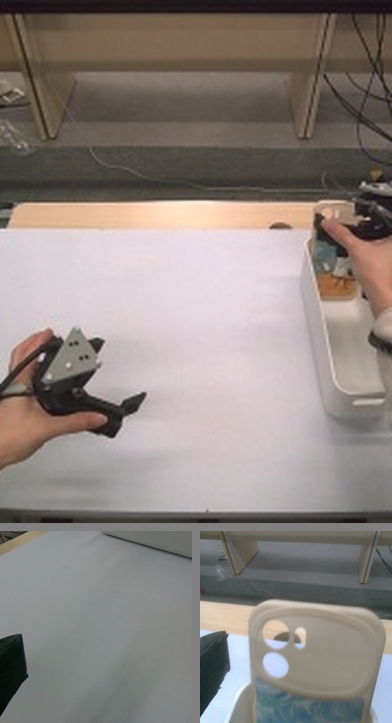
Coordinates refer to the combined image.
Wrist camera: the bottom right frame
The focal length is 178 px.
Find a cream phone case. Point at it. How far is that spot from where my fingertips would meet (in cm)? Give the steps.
Where the fingertips would meet: pixel (310, 635), depth ≈ 11.2 cm
Cream phone case: pixel (316, 662), depth ≈ 11.0 cm
Ahead = object depth − fingertip depth = 11.0 − 11.2 = -0.2 cm
Right of the fingertips ≈ 0.4 cm
Down from the fingertips ≈ 1.6 cm
Straight-line distance = √(ahead² + right² + down²) = √((-0.2)² + 0.4² + 1.6²) = 1.7 cm
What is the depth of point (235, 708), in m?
0.114
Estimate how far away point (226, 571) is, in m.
1.755
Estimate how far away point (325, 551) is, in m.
2.023
